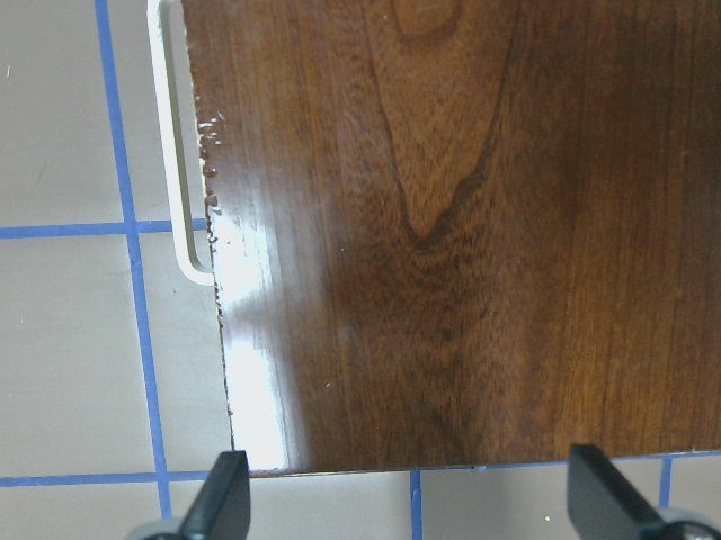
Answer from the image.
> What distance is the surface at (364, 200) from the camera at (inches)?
9.5 in.
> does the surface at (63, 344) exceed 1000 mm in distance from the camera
Nope.
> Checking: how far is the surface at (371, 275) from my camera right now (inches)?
9.7 in.
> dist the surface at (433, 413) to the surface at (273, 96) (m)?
0.169 m.
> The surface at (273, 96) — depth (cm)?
23.2 cm.
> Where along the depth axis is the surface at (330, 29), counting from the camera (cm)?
22.7 cm.
